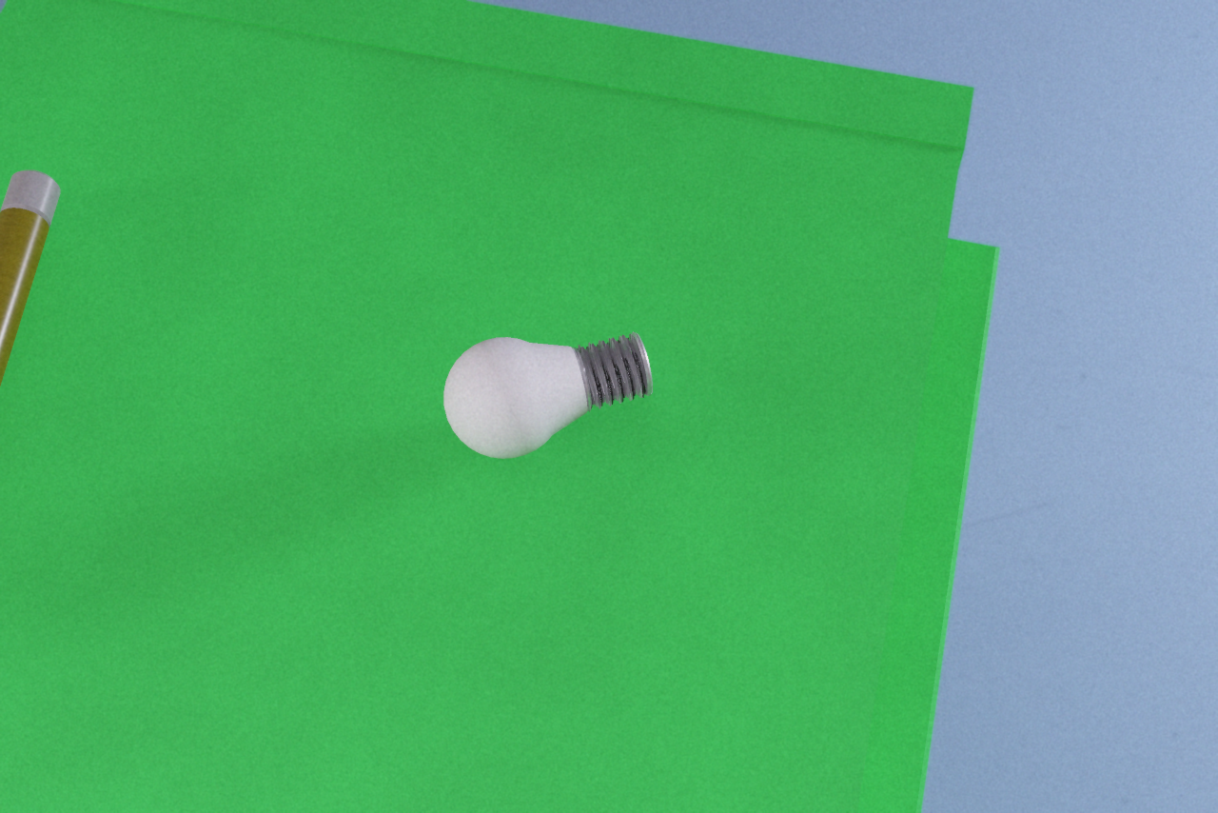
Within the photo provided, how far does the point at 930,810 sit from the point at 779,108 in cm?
42.9

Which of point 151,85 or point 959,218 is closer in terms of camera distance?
point 151,85

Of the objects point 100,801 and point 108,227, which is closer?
point 100,801

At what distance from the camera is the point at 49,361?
0.323m

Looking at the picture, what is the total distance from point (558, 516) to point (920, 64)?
64.3 centimetres

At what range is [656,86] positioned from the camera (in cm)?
35.4

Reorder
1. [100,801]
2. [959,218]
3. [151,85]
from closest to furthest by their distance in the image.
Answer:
[100,801]
[151,85]
[959,218]

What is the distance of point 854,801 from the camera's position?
0.283m

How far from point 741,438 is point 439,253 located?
0.225 feet

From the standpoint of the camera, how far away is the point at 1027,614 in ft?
2.458

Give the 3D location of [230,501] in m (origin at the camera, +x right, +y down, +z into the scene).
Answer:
(-0.066, 0.017, 0.309)

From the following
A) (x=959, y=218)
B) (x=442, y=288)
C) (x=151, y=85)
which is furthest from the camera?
(x=959, y=218)

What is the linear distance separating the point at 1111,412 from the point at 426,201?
52.8 cm

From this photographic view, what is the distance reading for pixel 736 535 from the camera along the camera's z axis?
30.6 cm

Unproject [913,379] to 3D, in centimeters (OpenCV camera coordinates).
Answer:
(5.5, -0.5, 32.1)

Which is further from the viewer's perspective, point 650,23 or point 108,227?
point 650,23

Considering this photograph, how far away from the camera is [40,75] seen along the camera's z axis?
1.170ft

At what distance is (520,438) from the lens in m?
0.300

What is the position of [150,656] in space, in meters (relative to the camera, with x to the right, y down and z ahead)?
(-0.076, 0.042, 0.295)

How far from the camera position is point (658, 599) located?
11.80 inches

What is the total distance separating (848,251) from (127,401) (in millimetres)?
136

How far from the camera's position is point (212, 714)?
0.290 m

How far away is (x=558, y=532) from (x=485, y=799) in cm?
4.8
